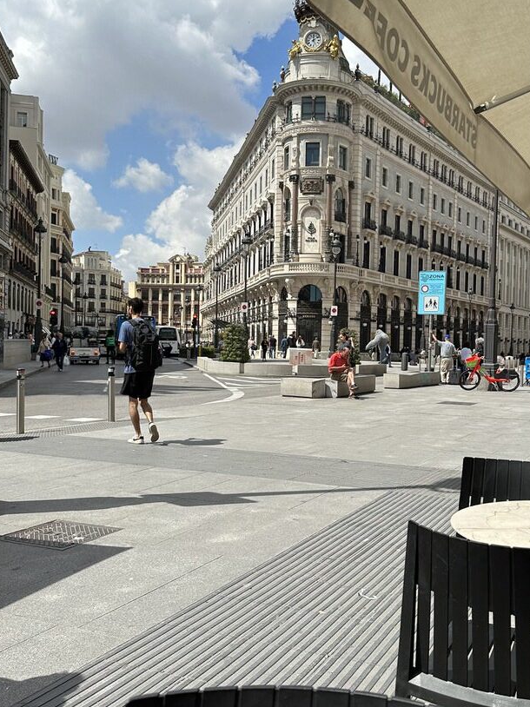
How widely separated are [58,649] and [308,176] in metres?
51.4

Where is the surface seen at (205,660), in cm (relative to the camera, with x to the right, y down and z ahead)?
(-26, 137, 331)

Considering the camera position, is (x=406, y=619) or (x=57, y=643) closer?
(x=406, y=619)

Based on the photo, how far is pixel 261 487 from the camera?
7157mm

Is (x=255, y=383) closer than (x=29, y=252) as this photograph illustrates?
Yes

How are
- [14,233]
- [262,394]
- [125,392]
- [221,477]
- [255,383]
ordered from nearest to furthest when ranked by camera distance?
[221,477] < [125,392] < [262,394] < [255,383] < [14,233]

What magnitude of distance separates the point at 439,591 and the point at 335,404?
1492cm

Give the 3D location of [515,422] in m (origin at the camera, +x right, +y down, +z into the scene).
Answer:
(4.70, 1.30, 13.57)

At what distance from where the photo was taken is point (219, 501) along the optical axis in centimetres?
653

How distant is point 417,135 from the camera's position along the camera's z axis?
205ft

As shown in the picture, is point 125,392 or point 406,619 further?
point 125,392

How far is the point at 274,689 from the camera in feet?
4.08

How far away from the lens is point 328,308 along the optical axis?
5249cm

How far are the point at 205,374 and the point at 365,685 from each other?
91.9 feet

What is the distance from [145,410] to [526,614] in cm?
851

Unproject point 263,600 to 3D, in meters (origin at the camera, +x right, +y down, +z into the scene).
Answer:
(0.00, 1.36, 4.07)

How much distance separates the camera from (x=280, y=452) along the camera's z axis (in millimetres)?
9549

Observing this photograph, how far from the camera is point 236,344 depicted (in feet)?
99.2

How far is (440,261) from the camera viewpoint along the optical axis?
68635 mm

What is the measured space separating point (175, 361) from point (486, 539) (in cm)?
4992

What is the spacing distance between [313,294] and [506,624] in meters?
51.4

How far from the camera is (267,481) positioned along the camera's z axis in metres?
7.47

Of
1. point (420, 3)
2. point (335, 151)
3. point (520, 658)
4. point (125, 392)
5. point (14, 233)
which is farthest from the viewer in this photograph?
point (14, 233)
